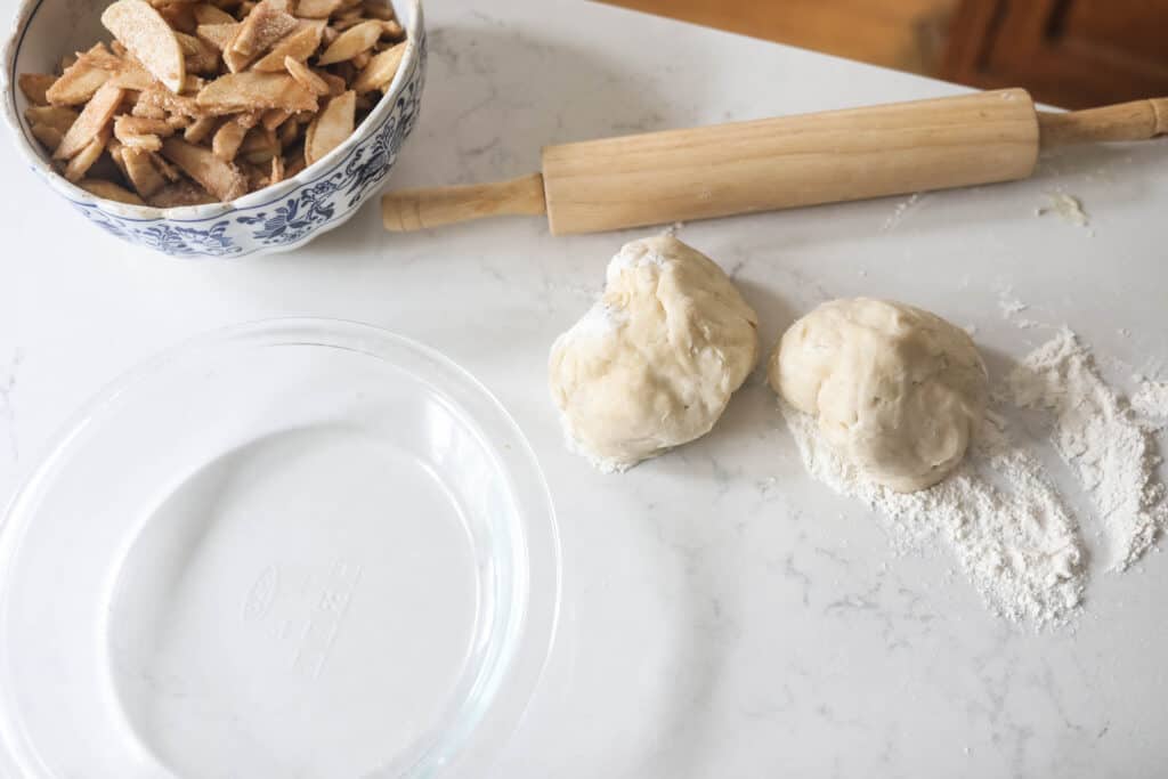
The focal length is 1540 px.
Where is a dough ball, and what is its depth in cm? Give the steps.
Location: (653, 355)
Edge pixels: (587, 455), (712, 261)
Apparent size = sqrt((712 - 587)^2 + (455 - 261)^2) = 231 px
Actual size: about 11.2 cm
Depth = focal length * actual size / apparent size = 1540 * 11.2 / 231 = 74.7 cm
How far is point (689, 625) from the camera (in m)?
0.747
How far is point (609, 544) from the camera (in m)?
0.763
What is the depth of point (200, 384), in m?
0.806
